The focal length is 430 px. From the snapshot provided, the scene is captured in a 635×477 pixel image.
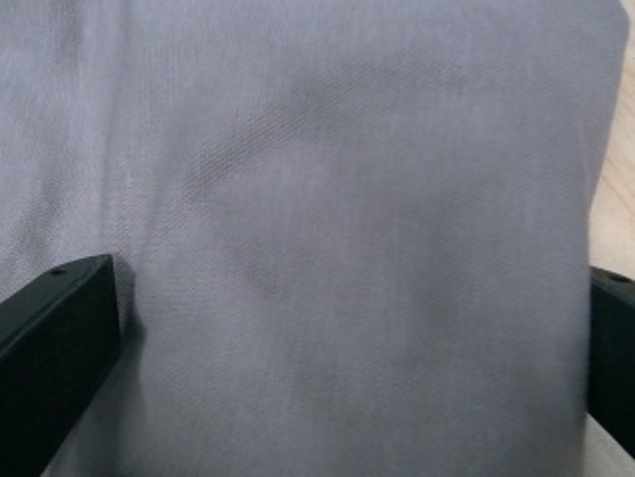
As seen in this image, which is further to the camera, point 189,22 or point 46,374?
point 189,22

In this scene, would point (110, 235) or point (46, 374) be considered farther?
point (110, 235)

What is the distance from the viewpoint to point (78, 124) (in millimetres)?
88

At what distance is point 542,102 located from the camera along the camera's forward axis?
83 millimetres

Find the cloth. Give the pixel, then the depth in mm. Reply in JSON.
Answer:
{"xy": [340, 199], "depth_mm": 78}

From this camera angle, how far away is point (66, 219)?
3.31 inches

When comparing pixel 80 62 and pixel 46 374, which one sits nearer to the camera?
pixel 46 374

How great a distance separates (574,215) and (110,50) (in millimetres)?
96

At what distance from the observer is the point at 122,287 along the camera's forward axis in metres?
0.08

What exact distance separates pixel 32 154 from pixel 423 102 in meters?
0.08

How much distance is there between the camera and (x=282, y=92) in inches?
3.14

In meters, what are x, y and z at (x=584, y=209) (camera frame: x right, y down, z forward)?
(0.047, -0.005, 0.079)

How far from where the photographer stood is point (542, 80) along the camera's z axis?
8.4cm

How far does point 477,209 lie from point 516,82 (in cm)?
2.6

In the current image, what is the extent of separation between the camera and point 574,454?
0.07 metres

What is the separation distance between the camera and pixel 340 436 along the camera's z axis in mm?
71

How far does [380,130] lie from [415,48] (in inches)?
0.67

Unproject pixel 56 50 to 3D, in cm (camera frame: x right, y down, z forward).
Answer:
(-5.8, -4.2, 9.2)
